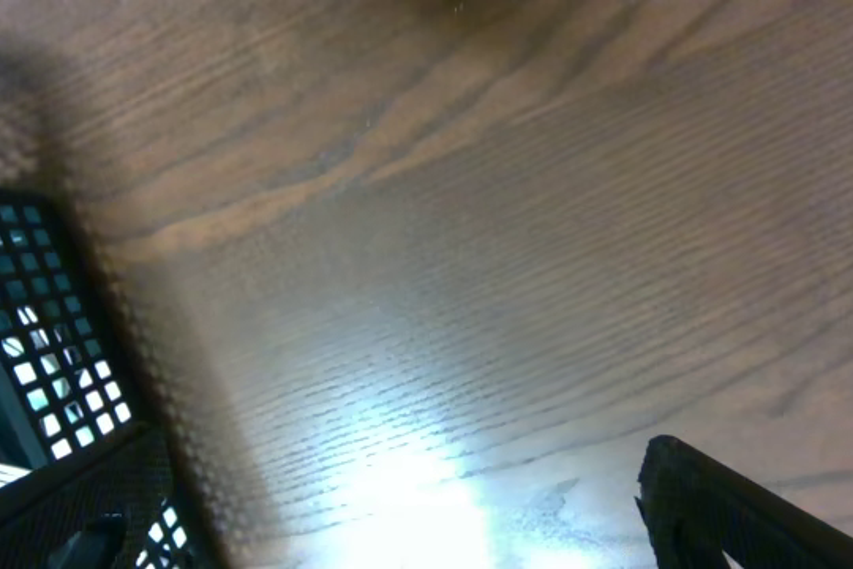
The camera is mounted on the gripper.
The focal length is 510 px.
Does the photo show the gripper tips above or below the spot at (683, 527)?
above
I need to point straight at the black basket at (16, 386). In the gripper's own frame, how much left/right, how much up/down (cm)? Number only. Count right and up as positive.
(-15.4, -5.2)
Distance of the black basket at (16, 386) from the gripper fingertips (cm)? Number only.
18.8
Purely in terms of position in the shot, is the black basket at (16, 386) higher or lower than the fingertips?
higher
